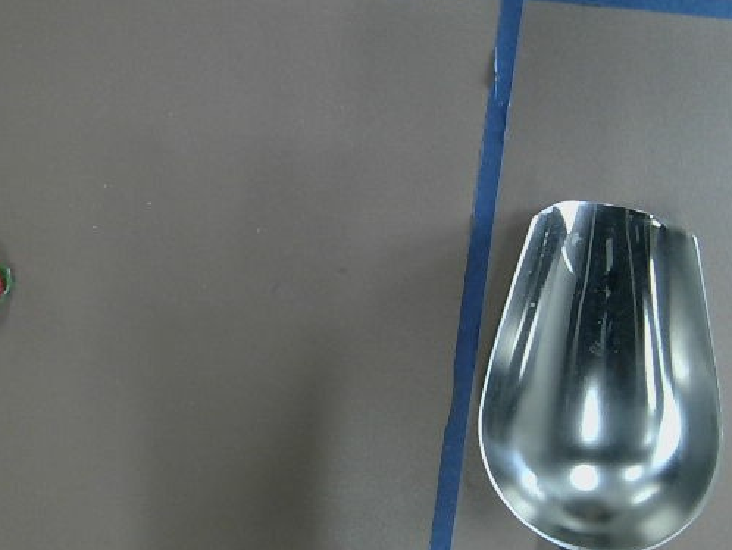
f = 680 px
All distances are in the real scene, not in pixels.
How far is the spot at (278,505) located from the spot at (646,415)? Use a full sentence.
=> The direct distance between the spot at (278,505) and the spot at (646,415) works out to 17.2 cm.
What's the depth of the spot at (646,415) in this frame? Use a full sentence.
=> From the viewpoint of this photo, the spot at (646,415) is 29.4 cm away.
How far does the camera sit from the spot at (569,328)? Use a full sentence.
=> From the viewpoint of this photo, the spot at (569,328) is 30.2 cm away.
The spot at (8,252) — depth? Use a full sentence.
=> The spot at (8,252) appears at a camera distance of 32.3 cm.
